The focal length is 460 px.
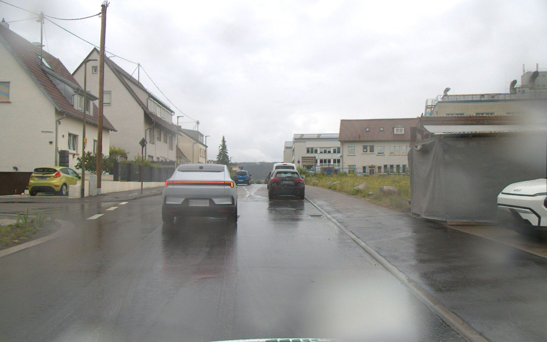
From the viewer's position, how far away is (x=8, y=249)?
8.33m

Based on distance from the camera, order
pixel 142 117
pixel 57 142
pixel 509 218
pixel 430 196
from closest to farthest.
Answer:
pixel 509 218 → pixel 430 196 → pixel 57 142 → pixel 142 117

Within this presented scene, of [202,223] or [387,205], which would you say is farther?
[387,205]

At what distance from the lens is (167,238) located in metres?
11.1

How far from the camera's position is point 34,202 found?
22.6m

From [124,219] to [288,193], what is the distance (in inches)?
420

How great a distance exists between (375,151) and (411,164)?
65.3m

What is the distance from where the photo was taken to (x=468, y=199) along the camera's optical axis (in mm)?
10812

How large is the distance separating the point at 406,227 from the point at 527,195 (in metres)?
3.33

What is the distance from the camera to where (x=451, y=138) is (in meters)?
10.4

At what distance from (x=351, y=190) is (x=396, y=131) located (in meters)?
56.3

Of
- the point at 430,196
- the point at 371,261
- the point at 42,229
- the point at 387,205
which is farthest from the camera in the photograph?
the point at 387,205

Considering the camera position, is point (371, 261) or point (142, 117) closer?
point (371, 261)

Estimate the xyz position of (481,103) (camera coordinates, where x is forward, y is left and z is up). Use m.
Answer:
(74.72, -33.14, 10.05)

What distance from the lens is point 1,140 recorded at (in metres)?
27.6

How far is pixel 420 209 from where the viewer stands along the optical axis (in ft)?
42.3

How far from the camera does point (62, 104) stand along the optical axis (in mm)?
28447

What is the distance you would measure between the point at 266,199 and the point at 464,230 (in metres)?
13.1

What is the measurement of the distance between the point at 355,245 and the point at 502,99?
254ft

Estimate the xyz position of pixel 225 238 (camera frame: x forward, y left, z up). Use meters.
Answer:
(11.29, 1.28, -1.63)

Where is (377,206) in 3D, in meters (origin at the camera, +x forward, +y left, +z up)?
(16.45, -3.58, -1.31)

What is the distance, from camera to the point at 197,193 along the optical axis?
1114 cm

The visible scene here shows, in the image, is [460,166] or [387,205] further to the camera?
[387,205]
